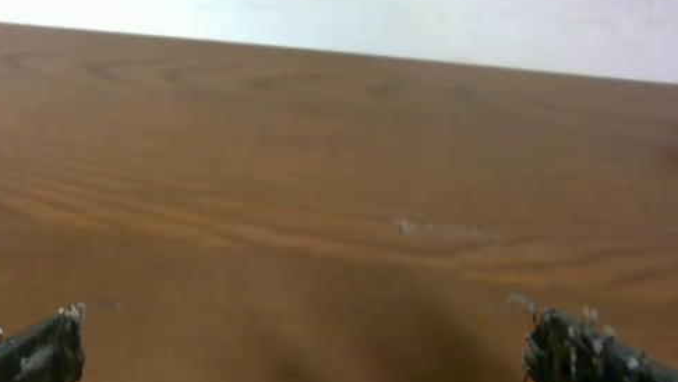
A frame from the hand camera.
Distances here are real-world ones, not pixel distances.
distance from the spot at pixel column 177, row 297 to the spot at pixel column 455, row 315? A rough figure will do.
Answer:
Going straight from the spot at pixel column 177, row 297 to the spot at pixel column 455, row 315 covers 176 millimeters.
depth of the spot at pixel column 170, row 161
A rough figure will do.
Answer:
Relative to the camera, the spot at pixel column 170, row 161 sits at a depth of 381 millimeters.
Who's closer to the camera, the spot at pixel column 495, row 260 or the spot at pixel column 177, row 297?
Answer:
Between the spot at pixel column 495, row 260 and the spot at pixel column 177, row 297, the one more in the foreground is the spot at pixel column 177, row 297.
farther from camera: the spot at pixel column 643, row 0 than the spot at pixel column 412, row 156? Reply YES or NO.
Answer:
YES.
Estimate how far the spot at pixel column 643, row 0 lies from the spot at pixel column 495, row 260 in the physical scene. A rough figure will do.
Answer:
The vector from the spot at pixel column 495, row 260 to the spot at pixel column 643, row 0 has a length of 398 millimeters.
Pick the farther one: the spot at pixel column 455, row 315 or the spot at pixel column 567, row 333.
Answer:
Of the spot at pixel column 455, row 315 and the spot at pixel column 567, row 333, the more distant from the viewpoint is the spot at pixel column 455, row 315.
